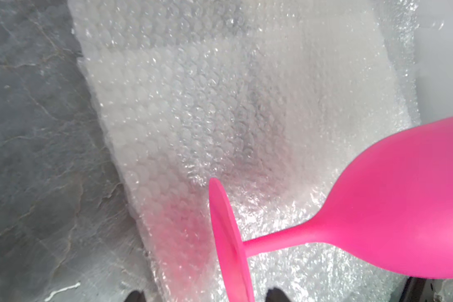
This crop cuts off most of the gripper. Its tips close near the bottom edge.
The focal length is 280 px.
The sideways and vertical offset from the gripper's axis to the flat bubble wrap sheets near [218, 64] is 0.4 inches right and 1.8 inches up.
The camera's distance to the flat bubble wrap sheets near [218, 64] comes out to 7.7 inches.
